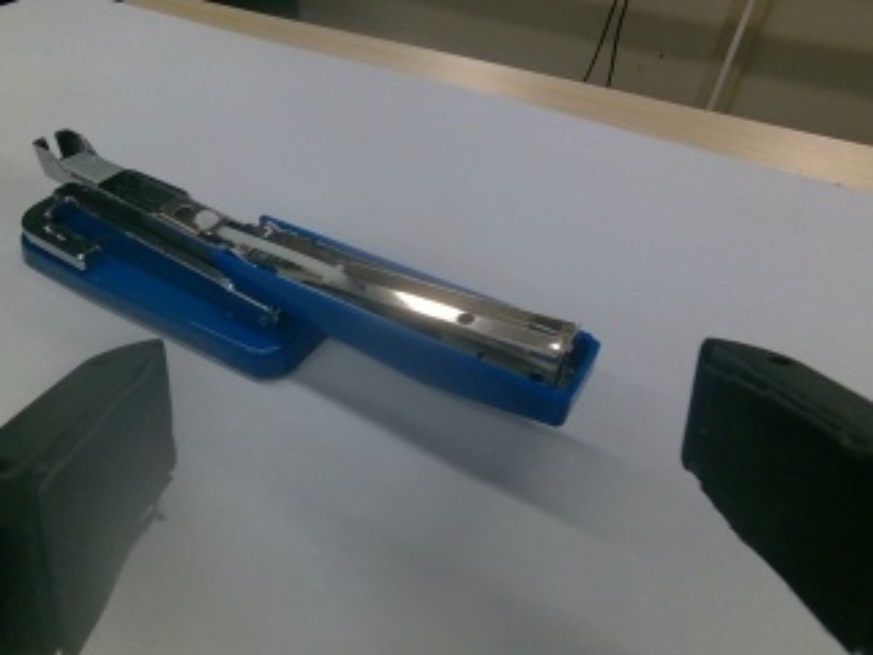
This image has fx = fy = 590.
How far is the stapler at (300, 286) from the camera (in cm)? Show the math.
Actual size: about 4.7 cm
Edges: (266, 376), (320, 236)
Apparent size = sqrt((320 - 266)^2 + (376 - 236)^2) = 150 px
Depth = focal length * actual size / apparent size = 590 * 4.7 / 150 = 18.5 cm
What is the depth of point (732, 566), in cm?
14.2
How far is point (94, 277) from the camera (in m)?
0.209
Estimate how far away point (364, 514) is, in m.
0.153
